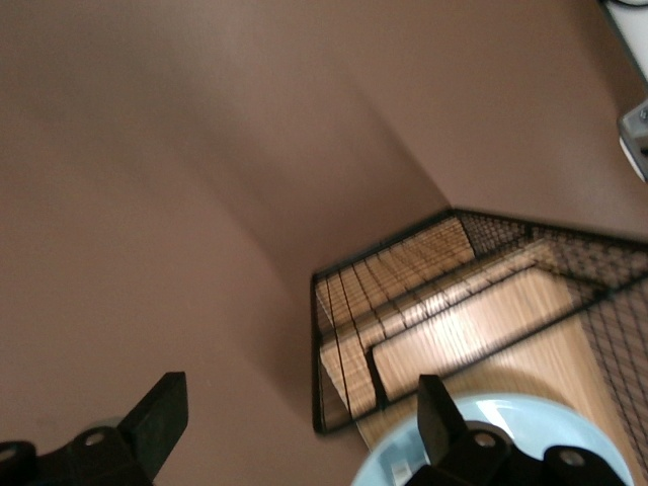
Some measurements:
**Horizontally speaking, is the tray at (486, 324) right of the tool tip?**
Yes.

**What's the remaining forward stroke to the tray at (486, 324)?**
~7.8 centimeters.

